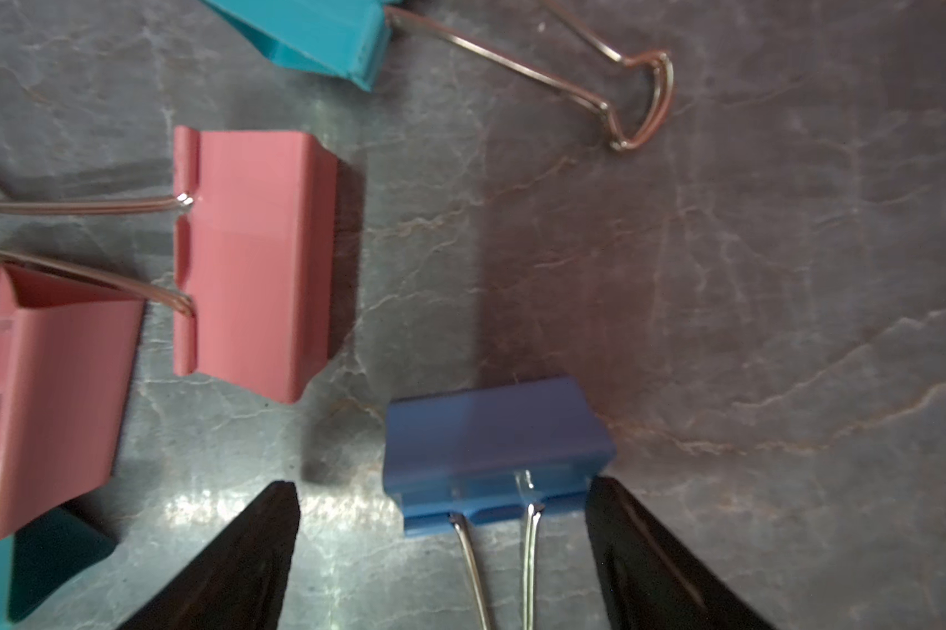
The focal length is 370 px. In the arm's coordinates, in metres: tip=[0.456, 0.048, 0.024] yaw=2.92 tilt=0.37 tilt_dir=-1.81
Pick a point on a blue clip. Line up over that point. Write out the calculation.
Blue clip: pixel (492, 448)
Where the gripper would land: (439, 505)
Offset right in the picture ≈ 0.012 m
Offset up in the picture ≈ 0.019 m
Picture right, in the arm's axes = (cos(yaw), sin(yaw)) = (cos(2.92), sin(2.92)) = (-0.976, 0.220)
Picture up, in the arm's axes = (-sin(yaw), cos(yaw)) = (-0.220, -0.976)
Move = offset right × picture right + offset up × picture up = 0.012 × (-0.976, 0.220) + 0.019 × (-0.220, -0.976) = (-0.016, -0.016) m
Goal = tip + move = (0.456, 0.048) + (-0.016, -0.016) = (0.440, 0.032) m
Distance to move = √((-0.016)² + (-0.016)²) = 0.023 m
Lined up to begin with (within 0.02 m)? 0.023 ≥ 0.02, so no
